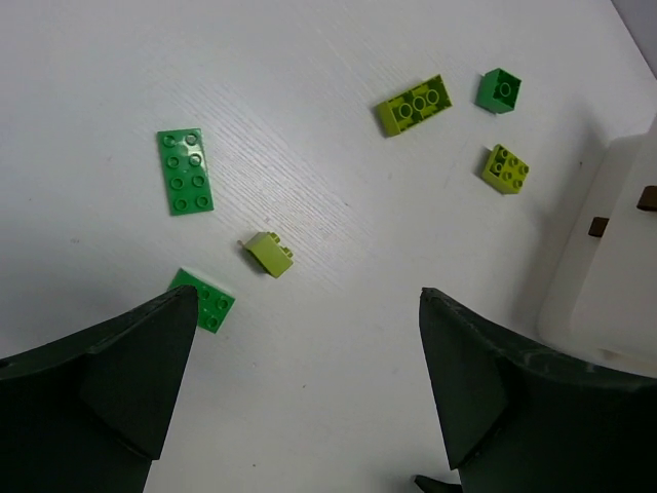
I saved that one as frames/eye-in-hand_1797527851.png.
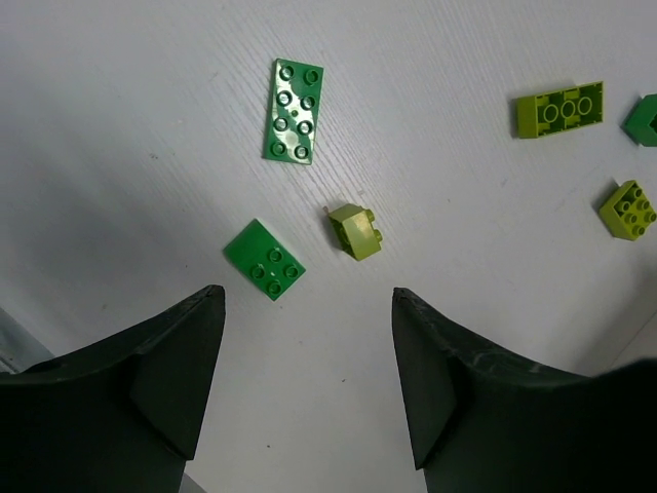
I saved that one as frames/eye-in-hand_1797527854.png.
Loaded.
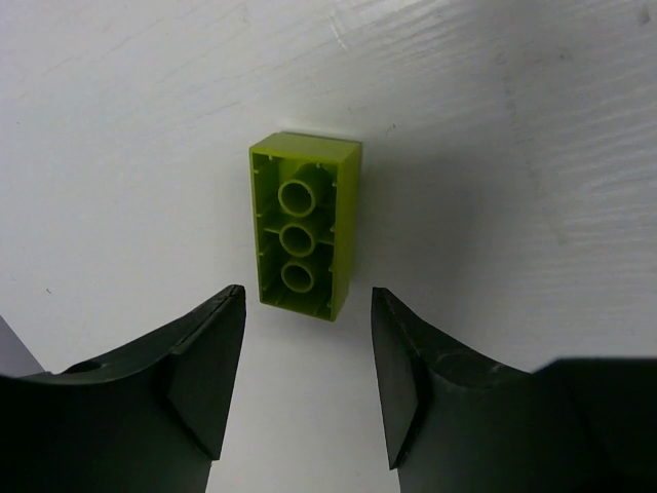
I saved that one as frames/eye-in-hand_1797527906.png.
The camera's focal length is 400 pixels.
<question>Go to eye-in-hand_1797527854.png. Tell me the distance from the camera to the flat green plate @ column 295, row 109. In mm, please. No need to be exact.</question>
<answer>Approximately 263mm.</answer>
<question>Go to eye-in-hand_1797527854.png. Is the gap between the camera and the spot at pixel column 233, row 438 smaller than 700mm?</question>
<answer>Yes</answer>
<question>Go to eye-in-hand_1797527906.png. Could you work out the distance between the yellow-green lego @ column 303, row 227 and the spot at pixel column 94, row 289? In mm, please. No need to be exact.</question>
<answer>Roughly 174mm in a straight line.</answer>
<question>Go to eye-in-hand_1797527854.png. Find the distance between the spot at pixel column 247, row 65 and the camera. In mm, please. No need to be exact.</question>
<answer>Somewhere near 258mm.</answer>
